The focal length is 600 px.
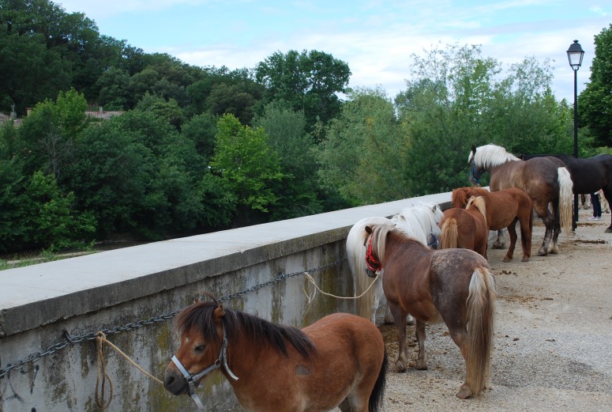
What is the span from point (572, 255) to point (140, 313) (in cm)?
1083

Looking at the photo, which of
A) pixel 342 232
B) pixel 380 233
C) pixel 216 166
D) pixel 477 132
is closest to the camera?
pixel 380 233

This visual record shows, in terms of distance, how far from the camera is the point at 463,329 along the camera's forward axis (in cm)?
485

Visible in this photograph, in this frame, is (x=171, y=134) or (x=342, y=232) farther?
(x=171, y=134)

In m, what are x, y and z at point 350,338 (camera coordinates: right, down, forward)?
(0.26, 0.78, 3.52)

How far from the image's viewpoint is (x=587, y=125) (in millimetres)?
36590

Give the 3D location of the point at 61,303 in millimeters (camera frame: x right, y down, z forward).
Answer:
(-1276, 506, 3104)

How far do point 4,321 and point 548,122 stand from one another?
3390 centimetres

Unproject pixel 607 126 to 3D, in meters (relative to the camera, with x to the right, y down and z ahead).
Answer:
(18.11, -4.74, 35.93)

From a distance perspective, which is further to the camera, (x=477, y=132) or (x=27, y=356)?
(x=477, y=132)

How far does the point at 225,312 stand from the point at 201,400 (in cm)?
166

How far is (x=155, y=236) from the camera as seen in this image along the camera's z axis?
54286mm

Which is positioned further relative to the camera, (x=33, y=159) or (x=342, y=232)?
(x=33, y=159)

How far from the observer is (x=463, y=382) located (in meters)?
5.26

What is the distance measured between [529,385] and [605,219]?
16.6 meters

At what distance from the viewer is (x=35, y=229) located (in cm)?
4565

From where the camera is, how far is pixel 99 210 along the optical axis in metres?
50.9

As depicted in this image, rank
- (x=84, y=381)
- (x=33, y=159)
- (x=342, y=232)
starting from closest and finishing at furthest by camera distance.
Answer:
(x=84, y=381), (x=342, y=232), (x=33, y=159)

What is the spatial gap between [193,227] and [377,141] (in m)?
28.0

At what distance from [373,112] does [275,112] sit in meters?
22.5

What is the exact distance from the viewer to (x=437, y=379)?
17.5ft

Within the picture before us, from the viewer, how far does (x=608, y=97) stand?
35.0m

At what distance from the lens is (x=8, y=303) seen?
292 cm
